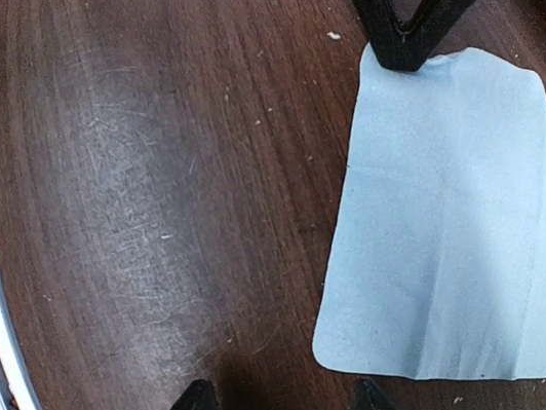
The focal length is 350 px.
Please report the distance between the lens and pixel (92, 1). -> 12.3cm
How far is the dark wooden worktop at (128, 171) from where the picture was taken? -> 11.4cm
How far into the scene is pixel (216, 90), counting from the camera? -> 11.9cm
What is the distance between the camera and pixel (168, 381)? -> 10.4cm
